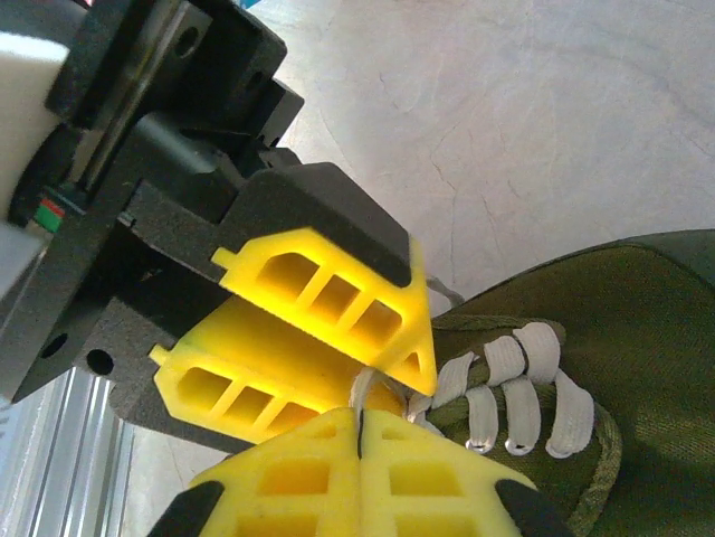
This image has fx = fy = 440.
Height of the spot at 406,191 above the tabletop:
0.0 cm
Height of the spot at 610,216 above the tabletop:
0.0 cm
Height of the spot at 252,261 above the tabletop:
14.6 cm
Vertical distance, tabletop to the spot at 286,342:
11.3 cm
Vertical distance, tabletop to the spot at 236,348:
12.8 cm
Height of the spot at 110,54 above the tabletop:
18.0 cm
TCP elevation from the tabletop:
11.4 cm
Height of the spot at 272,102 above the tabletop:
14.2 cm
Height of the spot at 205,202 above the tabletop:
15.8 cm
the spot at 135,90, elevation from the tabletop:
17.3 cm
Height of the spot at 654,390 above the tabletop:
4.6 cm
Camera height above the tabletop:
20.4 cm
